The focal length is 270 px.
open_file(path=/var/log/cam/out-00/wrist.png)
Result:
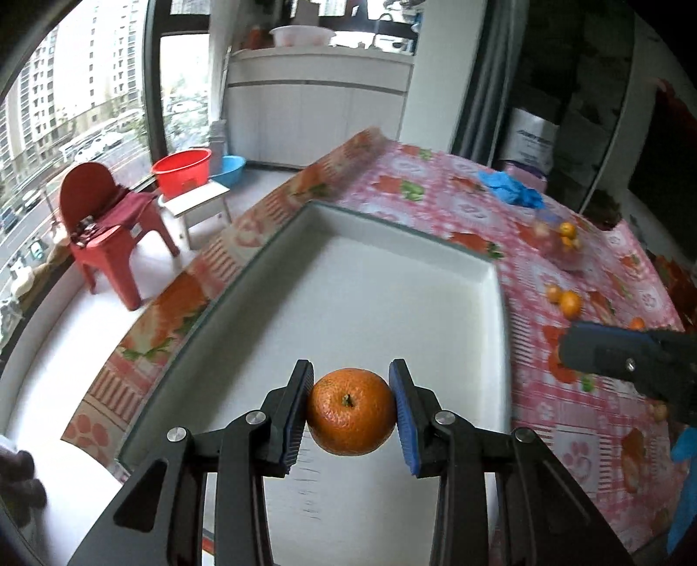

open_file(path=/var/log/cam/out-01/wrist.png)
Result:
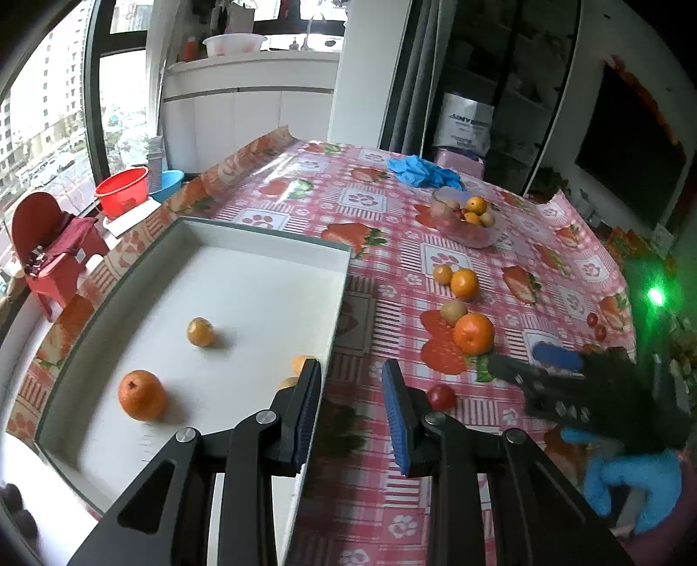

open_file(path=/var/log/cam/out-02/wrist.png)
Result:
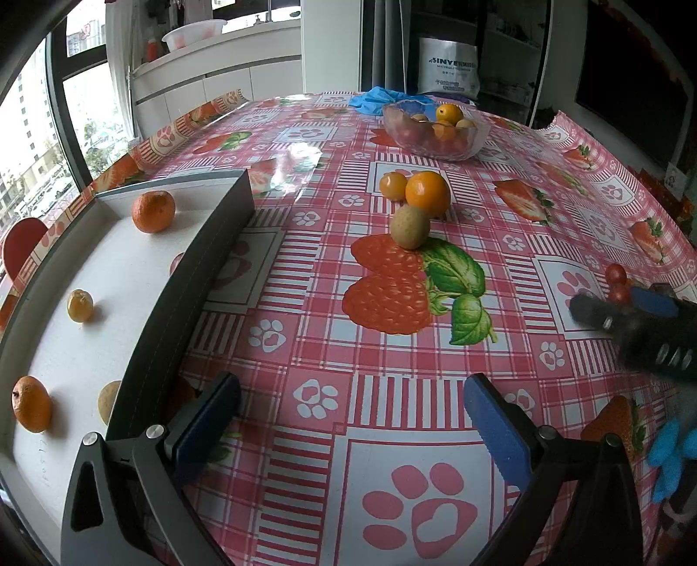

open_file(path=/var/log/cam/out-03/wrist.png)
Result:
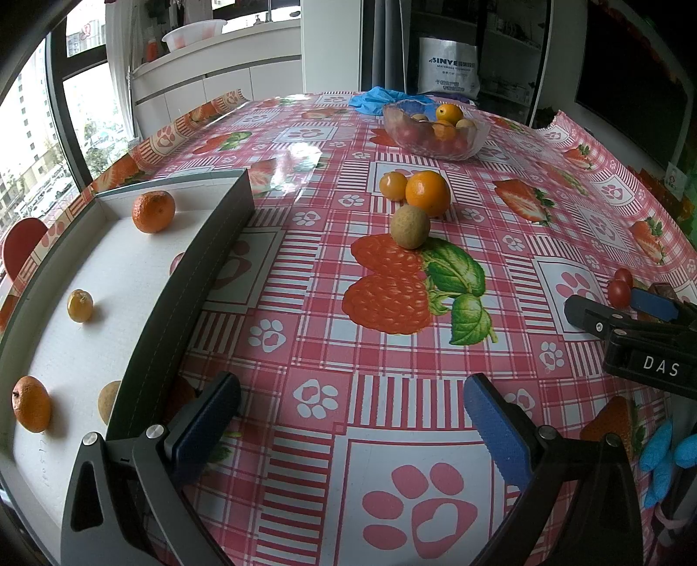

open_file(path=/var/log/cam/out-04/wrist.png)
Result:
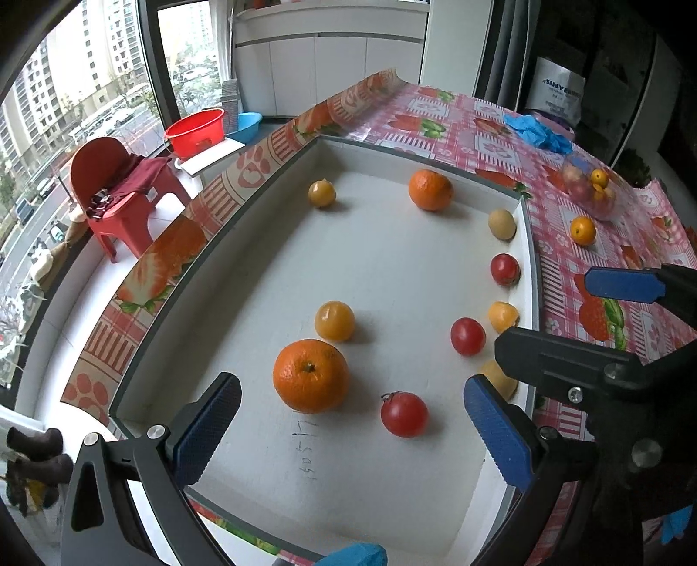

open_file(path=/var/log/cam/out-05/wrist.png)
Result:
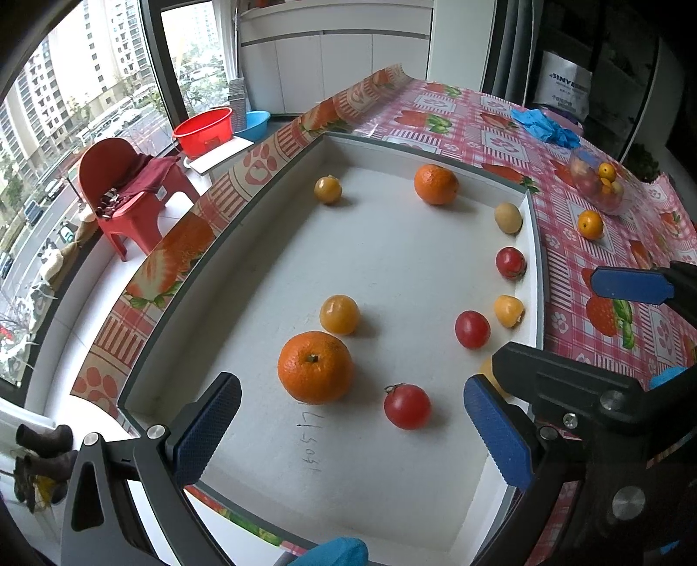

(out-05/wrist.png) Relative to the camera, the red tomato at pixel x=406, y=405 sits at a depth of 4.6 inches.
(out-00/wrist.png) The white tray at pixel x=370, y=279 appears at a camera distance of 9.8 inches.
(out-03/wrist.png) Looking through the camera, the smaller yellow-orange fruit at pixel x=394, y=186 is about 7.3 inches away.
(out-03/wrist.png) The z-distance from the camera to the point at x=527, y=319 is 5.2 inches.
